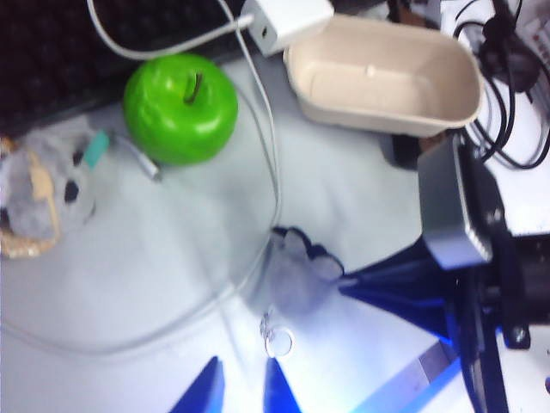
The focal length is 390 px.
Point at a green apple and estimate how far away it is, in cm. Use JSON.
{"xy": [180, 99], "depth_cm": 26.9}
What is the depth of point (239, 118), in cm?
36.2
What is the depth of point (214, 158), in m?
0.340
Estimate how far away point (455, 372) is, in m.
0.402
